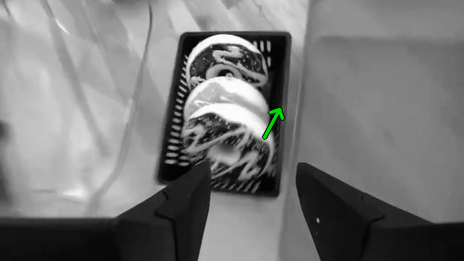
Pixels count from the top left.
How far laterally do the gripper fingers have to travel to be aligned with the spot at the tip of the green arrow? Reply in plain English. About 1.2 inches right, I think.
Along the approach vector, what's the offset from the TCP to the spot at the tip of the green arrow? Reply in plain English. 4.2 inches ahead.
